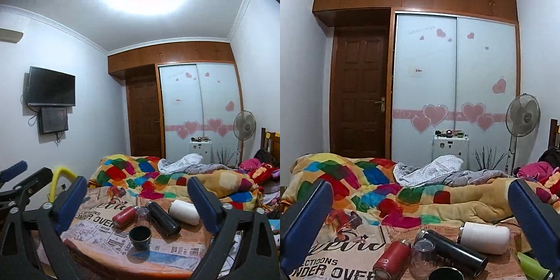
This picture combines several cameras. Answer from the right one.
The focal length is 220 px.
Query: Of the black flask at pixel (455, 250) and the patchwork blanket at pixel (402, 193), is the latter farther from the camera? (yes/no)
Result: Yes.
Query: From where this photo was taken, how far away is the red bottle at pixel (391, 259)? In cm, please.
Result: Roughly 45.4cm.
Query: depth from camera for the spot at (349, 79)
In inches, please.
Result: Roughly 112.7in.
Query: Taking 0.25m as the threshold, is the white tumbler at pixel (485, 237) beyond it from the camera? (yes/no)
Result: Yes.
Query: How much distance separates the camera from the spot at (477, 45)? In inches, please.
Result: Roughly 89.3in.
